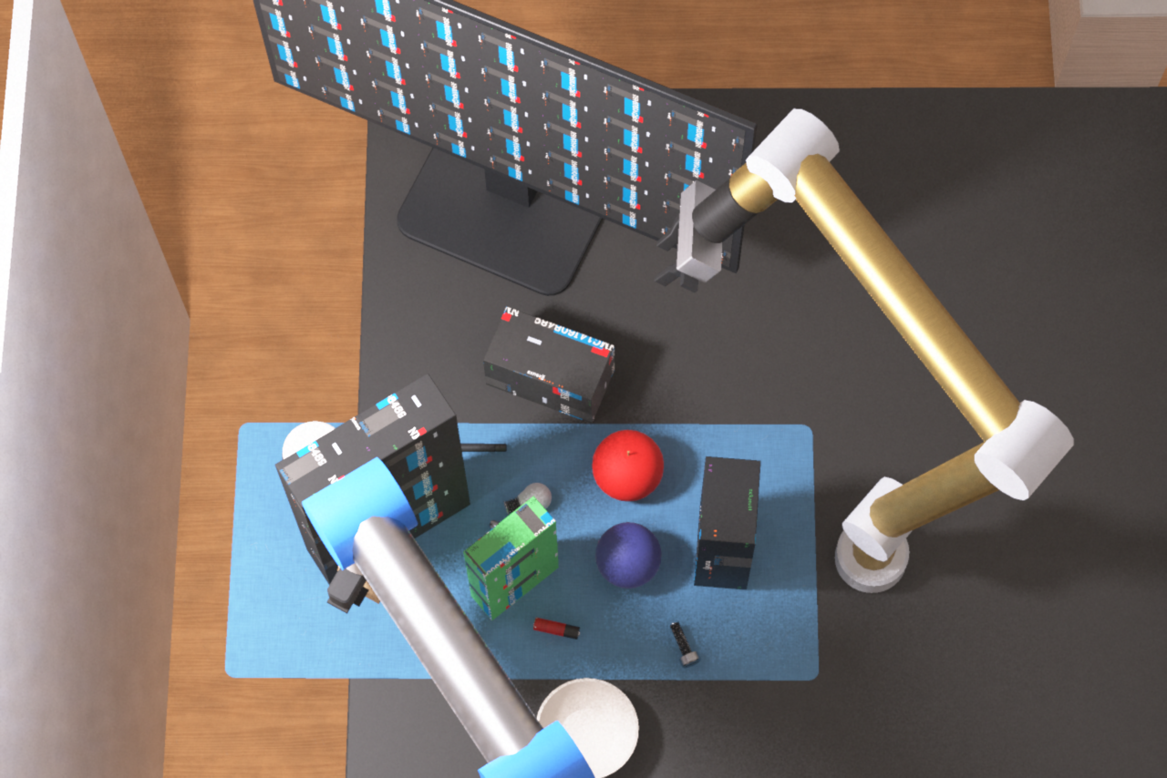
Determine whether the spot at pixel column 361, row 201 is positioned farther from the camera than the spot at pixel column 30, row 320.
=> Yes.
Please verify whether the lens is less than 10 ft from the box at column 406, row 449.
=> Yes.
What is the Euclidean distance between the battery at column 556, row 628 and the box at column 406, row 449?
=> Close to 1.1 ft.
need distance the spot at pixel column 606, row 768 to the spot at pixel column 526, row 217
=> Around 2.2 ft.
